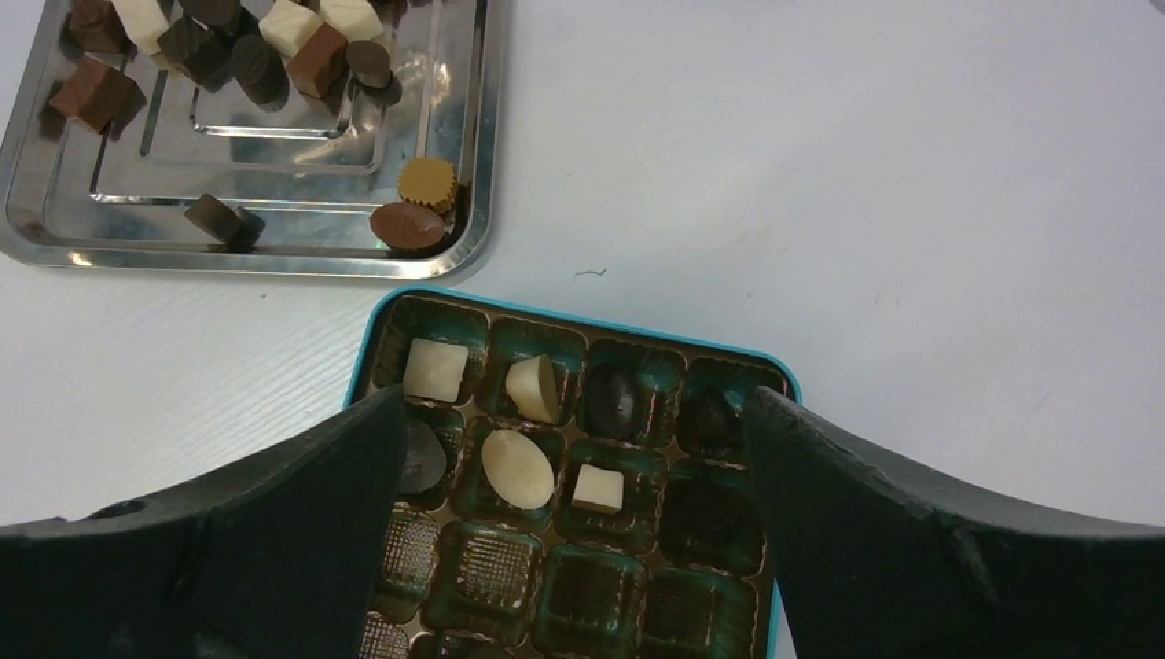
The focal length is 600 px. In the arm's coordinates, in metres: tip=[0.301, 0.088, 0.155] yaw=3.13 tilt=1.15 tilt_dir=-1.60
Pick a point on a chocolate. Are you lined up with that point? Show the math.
Chocolate: at (318, 65)
Where the gripper would land if lowered straight down: (563, 439)
Error right in the image ≈ -0.133 m
Error up in the image ≈ 0.198 m
Image right, in the arm's axes = (cos(yaw), sin(yaw)) = (cos(3.13), sin(3.13)) = (-1.000, 0.012)
Image up, in the arm's axes = (-sin(yaw), cos(yaw)) = (-0.012, -1.000)
Move = error right × image right + error up × image up = -0.133 × (-1.000, 0.012) + 0.198 × (-0.012, -1.000) = (0.131, -0.200) m
Target = tip + move = (0.301, 0.088) + (0.131, -0.200) = (0.432, -0.112) m
Length of the move = √(0.131² + (-0.200)²) = 0.239 m
Lined up (within 0.02 m)? 0.239 ≥ 0.02, so no
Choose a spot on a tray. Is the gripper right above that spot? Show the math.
Tray: at (301, 164)
Where the gripper would land if lowered straight down: (563, 439)
Error right in the image ≈ -0.145 m
Error up in the image ≈ 0.151 m
Image right, in the arm's axes = (cos(yaw), sin(yaw)) = (cos(3.13), sin(3.13)) = (-1.000, 0.012)
Image up, in the arm's axes = (-sin(yaw), cos(yaw)) = (-0.012, -1.000)
Move = error right × image right + error up × image up = -0.145 × (-1.000, 0.012) + 0.151 × (-0.012, -1.000) = (0.143, -0.153) m
Target = tip + move = (0.301, 0.088) + (0.143, -0.153) = (0.444, -0.065) m
Length of the move = √(0.143² + (-0.153)²) = 0.209 m
Lined up (within 0.02 m)? 0.209 ≥ 0.02, so no
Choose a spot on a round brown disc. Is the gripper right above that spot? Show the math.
Round brown disc: at (405, 225)
Where the gripper would land if lowered straight down: (563, 439)
Error right in the image ≈ -0.080 m
Error up in the image ≈ 0.107 m
Image right, in the arm's axes = (cos(yaw), sin(yaw)) = (cos(3.13), sin(3.13)) = (-1.000, 0.012)
Image up, in the arm's axes = (-sin(yaw), cos(yaw)) = (-0.012, -1.000)
Move = error right × image right + error up × image up = -0.080 × (-1.000, 0.012) + 0.107 × (-0.012, -1.000) = (0.079, -0.108) m
Target = tip + move = (0.301, 0.088) + (0.079, -0.108) = (0.380, -0.020) m
Length of the move = √(0.079² + (-0.108)²) = 0.134 m
Lined up (within 0.02 m)? 0.134 ≥ 0.02, so no
